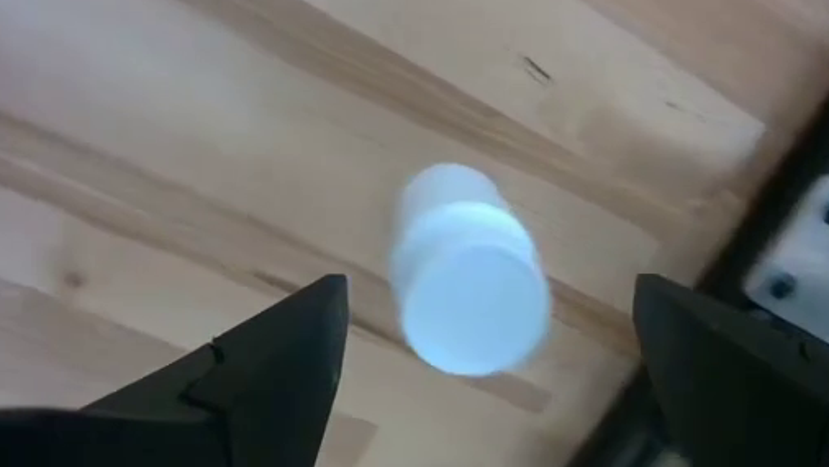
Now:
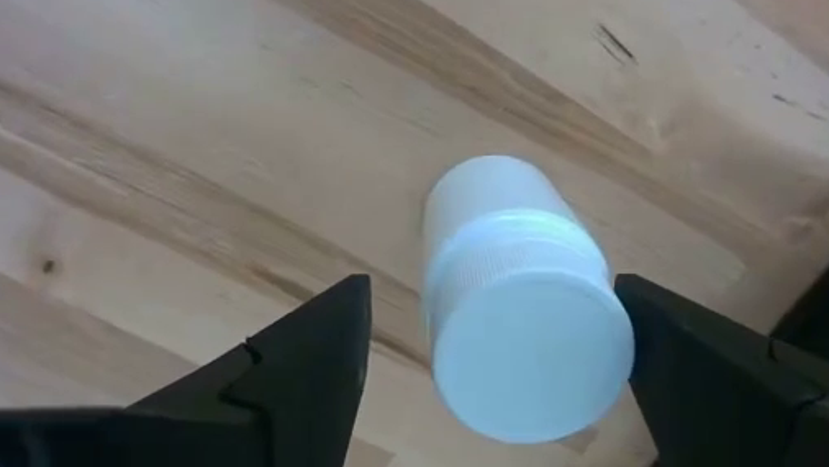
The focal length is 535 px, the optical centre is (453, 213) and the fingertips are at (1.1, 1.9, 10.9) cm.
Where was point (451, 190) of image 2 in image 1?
[412, 195]
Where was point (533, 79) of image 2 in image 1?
[473, 101]
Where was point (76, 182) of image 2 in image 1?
[93, 206]
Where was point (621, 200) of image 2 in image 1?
[551, 194]
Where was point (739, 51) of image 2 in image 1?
[635, 70]
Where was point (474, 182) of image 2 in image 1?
[430, 186]
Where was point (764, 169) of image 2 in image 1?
[663, 162]
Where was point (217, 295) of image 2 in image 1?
[221, 296]
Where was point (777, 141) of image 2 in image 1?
[671, 140]
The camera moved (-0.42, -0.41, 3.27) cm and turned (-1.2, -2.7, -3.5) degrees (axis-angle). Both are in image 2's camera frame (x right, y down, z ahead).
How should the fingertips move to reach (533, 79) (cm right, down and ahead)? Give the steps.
Match in image 1: (473, 101)
Lens distortion: small
With the camera's turn undone = (473, 101) rotated by (1.2, 2.7, 3.5) degrees = (506, 91)
Shift in x = 506 - 533 = -27 px
Pixels from centre = 506 - 453 = 53 px
Depth = (focal length × move right - pixels from centre × move ahead) / shift = (535 × (-0.42) - 53 × 3.27) / (-27) = (-224.7 - 173.31) / (-27) = -398.01 / (-27) = 14.7 cm
Right of the camera = (x - centre x) × depth / focal length = (533 - 453) × 14.7 / 535 = 2.2 cm
Down from the camera = (y - centre y) × depth / focal length = (79 - 213) × 14.7 / 535 = -3.7 cm
Offset = (right, down, depth) - fingertips = (2.2, -3.7, 14.7) - (1.1, 1.9, 10.9) = (1.1, -5.6, 3.8) cm
Between the fingers? no
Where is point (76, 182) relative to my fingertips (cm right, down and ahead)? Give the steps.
Match in image 1: (93, 206)
Lens distortion: small
With the camera's turn undone = (93, 206) rotated by (1.2, 2.7, 3.5) degrees = (130, 175)
Shift in x = 130 - 76 = 54 px
Pixels from centre = 130 - 453 = -323 px
Depth = (focal length × move right - pixels from centre × move ahead) / shift = (535 × (-0.42) - (-323) × 3.27) / 54 = (-224.7 - (-1056.21)) / 54 = 831.51 / 54 = 15.4 cm
Right of the camera ≈ -11.0 cm
Down from the camera ≈ -0.9 cm
Offset = (right, down, depth) - fingertips = (-11.0, -0.9, 15.4) - (1.1, 1.9, 10.9) = (-12.1, -2.8, 4.5) cm
Between the fingers? no
